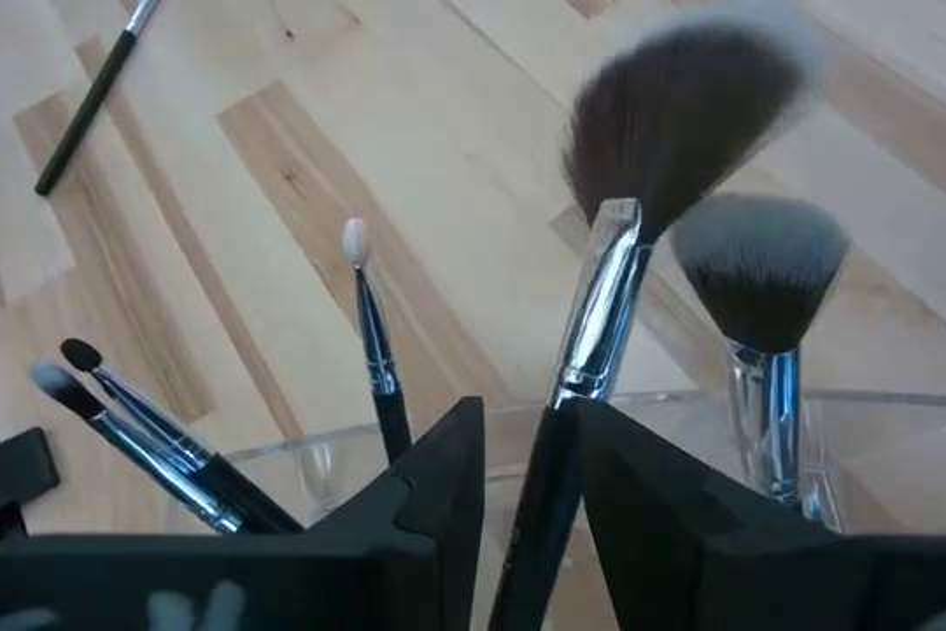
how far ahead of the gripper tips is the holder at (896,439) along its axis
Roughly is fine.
Around 7 cm
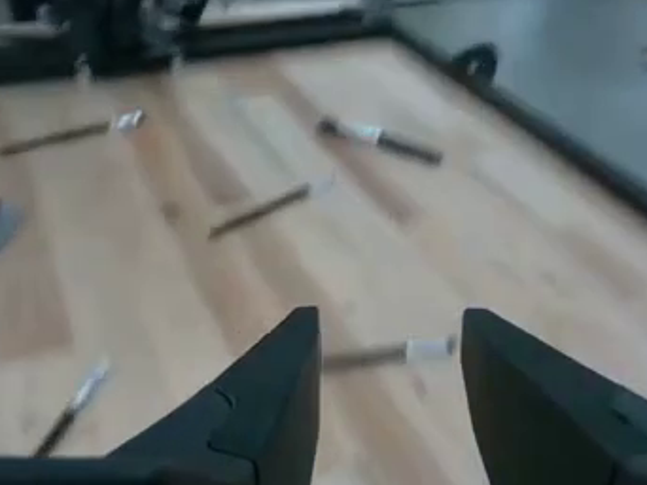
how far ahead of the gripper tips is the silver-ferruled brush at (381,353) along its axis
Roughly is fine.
Around 27 cm
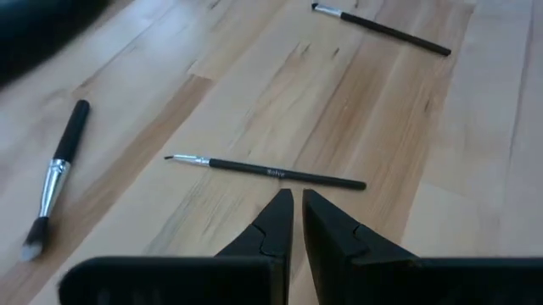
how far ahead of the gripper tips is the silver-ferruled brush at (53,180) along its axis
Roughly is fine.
Around 9 cm
